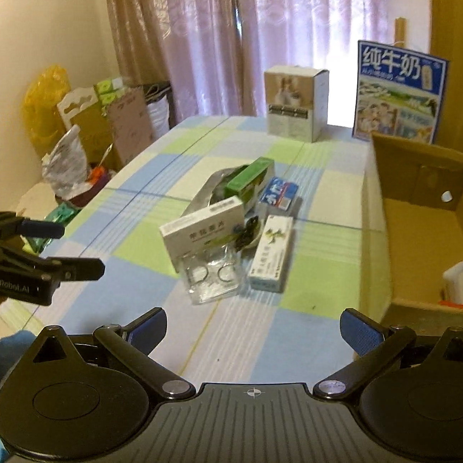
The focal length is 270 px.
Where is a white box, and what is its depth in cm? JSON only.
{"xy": [267, 272], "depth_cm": 33.9}
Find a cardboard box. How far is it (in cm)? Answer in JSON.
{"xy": [296, 92], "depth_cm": 55.8}
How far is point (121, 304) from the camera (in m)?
0.346
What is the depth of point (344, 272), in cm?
35.9
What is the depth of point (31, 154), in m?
1.213
